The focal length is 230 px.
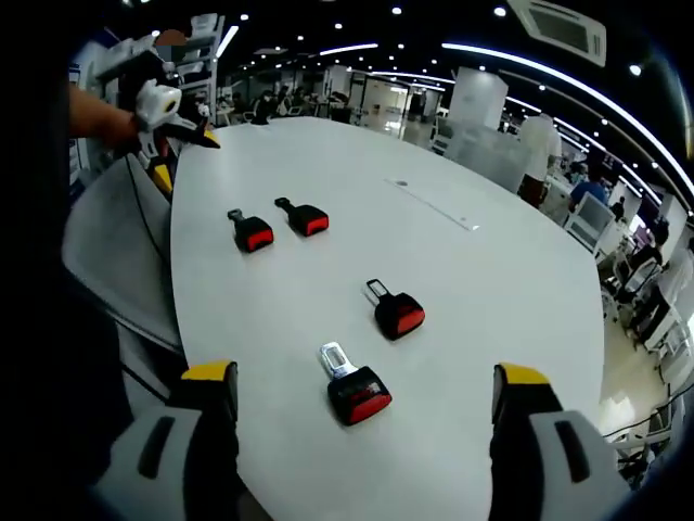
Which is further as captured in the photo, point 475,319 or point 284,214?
point 284,214

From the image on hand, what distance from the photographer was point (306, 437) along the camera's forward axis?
0.164 metres

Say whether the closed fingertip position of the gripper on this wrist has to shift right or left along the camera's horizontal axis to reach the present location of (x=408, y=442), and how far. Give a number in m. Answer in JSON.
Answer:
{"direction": "right", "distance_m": 0.047}

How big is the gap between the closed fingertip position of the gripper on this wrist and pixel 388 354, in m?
0.128

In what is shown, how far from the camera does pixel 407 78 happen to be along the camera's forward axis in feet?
16.442

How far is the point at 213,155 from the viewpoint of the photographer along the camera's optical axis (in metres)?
0.726

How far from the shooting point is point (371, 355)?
239mm

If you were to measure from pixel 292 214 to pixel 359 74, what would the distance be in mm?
6659

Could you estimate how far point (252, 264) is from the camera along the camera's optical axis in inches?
12.51

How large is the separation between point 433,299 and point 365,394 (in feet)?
0.592

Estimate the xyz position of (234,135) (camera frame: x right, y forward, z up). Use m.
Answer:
(-0.696, 1.043, 0.760)

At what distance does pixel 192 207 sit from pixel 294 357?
0.429 meters

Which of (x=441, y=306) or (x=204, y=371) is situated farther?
(x=441, y=306)

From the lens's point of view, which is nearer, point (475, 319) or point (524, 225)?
point (475, 319)

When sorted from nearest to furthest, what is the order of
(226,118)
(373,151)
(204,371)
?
(204,371) → (373,151) → (226,118)

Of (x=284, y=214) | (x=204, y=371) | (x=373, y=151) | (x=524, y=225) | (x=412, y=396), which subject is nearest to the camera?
(x=204, y=371)

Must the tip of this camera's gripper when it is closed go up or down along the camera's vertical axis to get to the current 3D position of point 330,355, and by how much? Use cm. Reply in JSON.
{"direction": "down", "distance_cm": 3.4}

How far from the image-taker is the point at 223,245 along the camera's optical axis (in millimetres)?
339

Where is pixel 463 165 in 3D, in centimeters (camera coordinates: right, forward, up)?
(57.8, 104.3, 53.6)

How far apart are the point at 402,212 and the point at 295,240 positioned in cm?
25.0

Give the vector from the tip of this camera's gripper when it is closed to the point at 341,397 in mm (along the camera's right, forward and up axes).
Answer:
(-16, 52, -53)

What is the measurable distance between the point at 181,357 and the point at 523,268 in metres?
0.624

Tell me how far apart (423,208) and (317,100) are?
5994mm

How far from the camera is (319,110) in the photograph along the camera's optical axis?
4.880 meters

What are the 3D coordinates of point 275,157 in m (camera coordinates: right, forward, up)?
(-0.272, 0.700, 0.374)

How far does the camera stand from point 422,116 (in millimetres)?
5243

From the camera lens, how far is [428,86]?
4.813m
